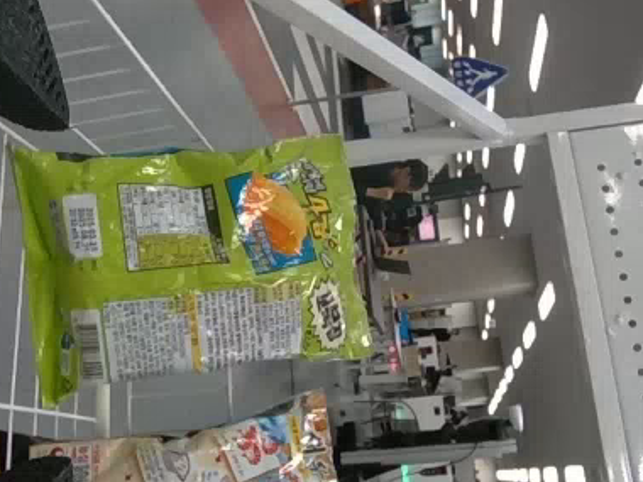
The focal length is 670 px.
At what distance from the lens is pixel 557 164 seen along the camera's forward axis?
472mm

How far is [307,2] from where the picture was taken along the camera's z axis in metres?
0.34

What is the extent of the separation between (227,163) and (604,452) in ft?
1.01

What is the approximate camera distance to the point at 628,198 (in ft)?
1.49

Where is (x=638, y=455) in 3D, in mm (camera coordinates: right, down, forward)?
(197, 134, 400)

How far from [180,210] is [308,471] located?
0.617ft

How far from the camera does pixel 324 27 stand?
0.36 metres

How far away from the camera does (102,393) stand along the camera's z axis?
48.3cm

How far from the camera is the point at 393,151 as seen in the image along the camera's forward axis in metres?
0.50

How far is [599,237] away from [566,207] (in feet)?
0.10

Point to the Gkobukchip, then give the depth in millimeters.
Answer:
(192,269), 430 millimeters

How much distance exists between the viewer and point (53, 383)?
0.42 meters

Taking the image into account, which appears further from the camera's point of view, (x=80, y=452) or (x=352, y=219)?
(x=352, y=219)

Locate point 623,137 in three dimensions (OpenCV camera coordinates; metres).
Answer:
(0.212, -0.072, 0.469)

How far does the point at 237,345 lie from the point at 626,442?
25.5cm

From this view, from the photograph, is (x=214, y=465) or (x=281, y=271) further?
(x=281, y=271)

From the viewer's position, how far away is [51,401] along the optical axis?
416 mm
